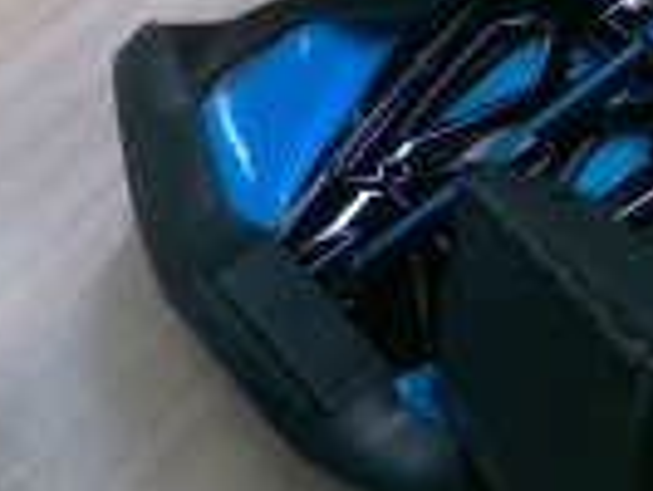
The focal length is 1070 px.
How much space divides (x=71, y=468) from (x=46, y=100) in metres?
0.052

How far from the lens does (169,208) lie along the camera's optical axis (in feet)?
0.381

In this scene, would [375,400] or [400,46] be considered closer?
[375,400]

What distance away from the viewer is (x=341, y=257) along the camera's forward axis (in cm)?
10.8

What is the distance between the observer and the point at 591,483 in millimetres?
79

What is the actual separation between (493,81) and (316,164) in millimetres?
25

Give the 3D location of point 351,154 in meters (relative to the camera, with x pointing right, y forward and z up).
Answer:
(0.002, 0.123, 0.010)

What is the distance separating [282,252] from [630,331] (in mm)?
45

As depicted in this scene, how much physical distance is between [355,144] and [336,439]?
0.036 m

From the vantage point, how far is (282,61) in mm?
125

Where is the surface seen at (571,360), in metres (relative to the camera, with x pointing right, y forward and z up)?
(0.017, 0.081, -0.008)

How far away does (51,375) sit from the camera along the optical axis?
12.8 centimetres

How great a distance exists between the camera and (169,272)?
11.5 centimetres

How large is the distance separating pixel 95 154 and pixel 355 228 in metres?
0.049

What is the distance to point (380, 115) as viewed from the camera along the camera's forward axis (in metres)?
0.126

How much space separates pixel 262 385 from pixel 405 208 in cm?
2.3

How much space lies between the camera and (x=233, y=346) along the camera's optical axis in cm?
11.2

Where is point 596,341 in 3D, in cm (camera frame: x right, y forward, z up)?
(1.8, 7.8, -0.6)

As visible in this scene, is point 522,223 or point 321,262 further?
point 321,262

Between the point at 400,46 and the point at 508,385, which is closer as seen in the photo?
the point at 508,385

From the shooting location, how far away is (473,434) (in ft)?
0.310
